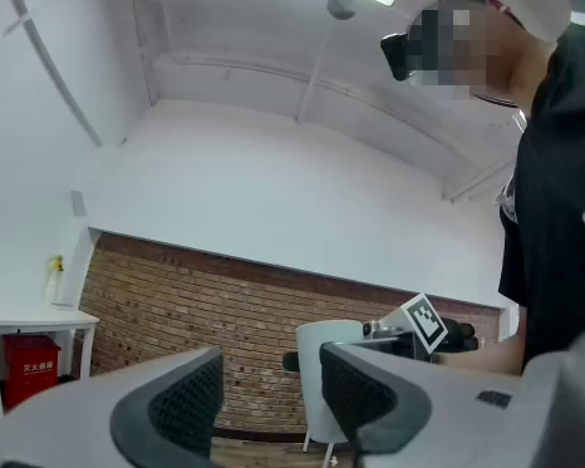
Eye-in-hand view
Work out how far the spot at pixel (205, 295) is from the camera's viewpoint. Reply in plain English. Roughly 127 centimeters.
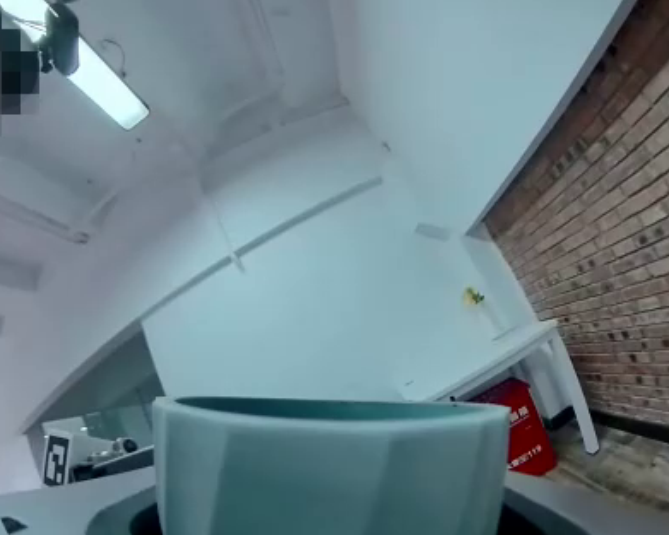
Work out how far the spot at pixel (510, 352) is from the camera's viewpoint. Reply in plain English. Roughly 96 centimeters.
